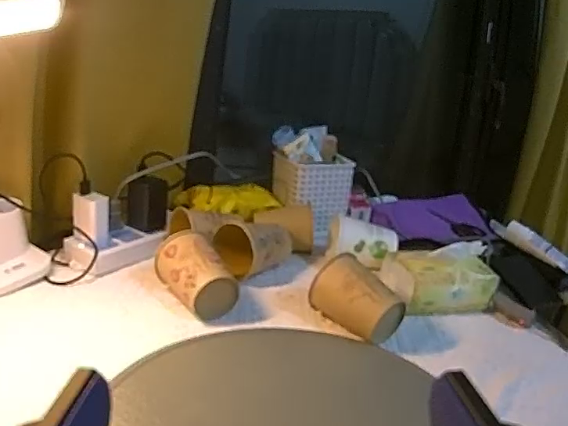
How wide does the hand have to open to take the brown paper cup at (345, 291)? To fit around the brown paper cup at (345, 291), the fingers should spread 6.0 centimeters.
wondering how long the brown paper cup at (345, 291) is In real life, the brown paper cup at (345, 291) is about 9.7 centimeters long.
